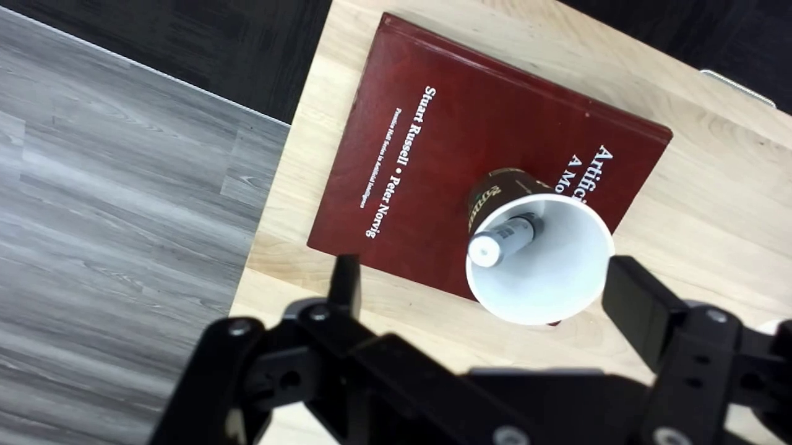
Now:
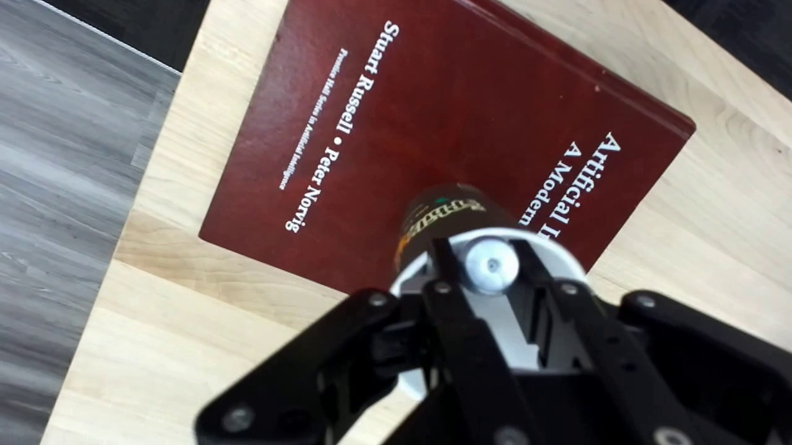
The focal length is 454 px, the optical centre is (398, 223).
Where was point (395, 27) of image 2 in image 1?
[432, 90]
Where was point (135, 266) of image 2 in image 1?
[260, 272]
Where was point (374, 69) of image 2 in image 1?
[420, 119]
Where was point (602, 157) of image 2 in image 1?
[599, 164]
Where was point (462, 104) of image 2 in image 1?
[486, 136]
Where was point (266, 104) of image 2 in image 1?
[348, 151]
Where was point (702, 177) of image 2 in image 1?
[695, 170]
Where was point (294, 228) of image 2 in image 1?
[372, 235]
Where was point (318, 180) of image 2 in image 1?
[386, 199]
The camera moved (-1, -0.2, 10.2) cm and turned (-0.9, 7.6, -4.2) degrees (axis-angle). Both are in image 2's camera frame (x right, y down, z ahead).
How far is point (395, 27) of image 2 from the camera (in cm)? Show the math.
In image 1: (432, 90)
Lens distortion: small
Corrected for the turn = (432, 90) rotated by (0.9, -7.6, 4.2) degrees = (382, 83)
Shift in y = 83 - 27 = 56 px
Pixels from centre = 83 - 223 = -140 px
Depth = (focal length × move down - pixels from centre × move ahead) / shift = (454 × (-0.2) - (-140) × 10.2) / 56 = (-90.8 - (-1428)) / 56 = 1337.2 / 56 = 23.9 cm
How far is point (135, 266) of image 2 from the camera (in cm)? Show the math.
In image 1: (260, 272)
Lens distortion: small
Corrected for the turn = (260, 272) rotated by (0.9, -7.6, 4.2) degrees = (188, 254)
Shift in x = 188 - 135 = 53 px
Pixels from centre = 188 - 398 = -210 px
Depth = (focal length × move right - pixels from centre × move ahead) / shift = (454 × (-1) - (-210) × 10.2) / 53 = (-454 - (-2142)) / 53 = 1688 / 53 = 31.8 cm
